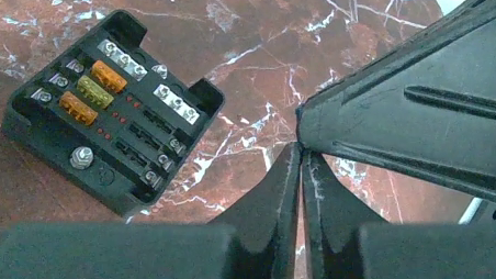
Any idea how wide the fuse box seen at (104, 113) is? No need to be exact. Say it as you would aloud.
Three inches.

